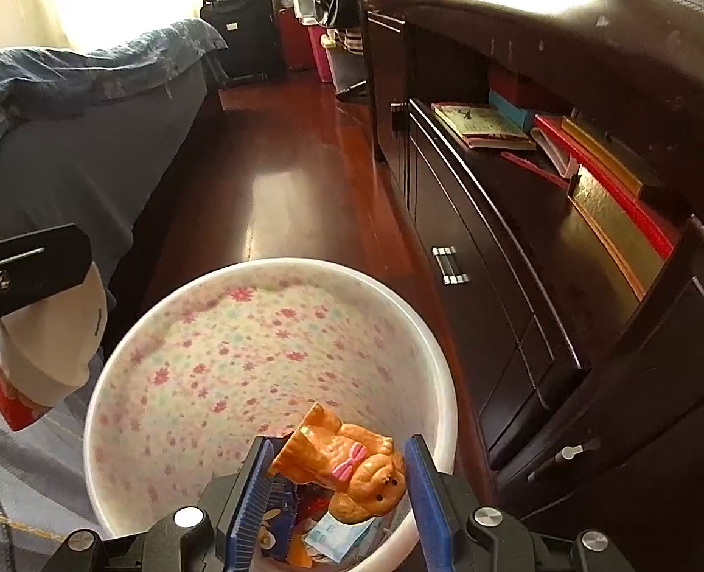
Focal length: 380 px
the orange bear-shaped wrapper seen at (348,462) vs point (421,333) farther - Point (421,333).
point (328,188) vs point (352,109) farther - Point (352,109).
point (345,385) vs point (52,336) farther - Point (345,385).
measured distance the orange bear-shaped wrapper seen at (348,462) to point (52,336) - 9.5cm.
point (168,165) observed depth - 104.1cm.
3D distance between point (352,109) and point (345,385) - 159.0cm.
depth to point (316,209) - 106.3cm.
